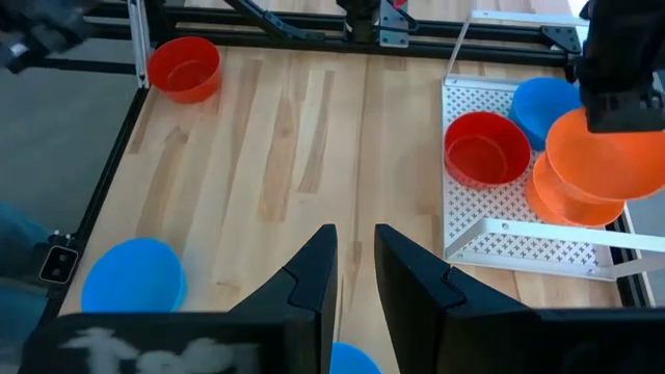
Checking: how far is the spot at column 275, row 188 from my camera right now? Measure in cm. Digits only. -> 50.4
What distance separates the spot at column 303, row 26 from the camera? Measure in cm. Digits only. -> 62.6
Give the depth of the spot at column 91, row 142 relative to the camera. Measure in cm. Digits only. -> 149.0
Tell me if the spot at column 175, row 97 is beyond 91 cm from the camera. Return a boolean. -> false
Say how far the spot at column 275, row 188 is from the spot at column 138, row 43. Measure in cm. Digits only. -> 34.4
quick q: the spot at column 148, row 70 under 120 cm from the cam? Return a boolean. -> true
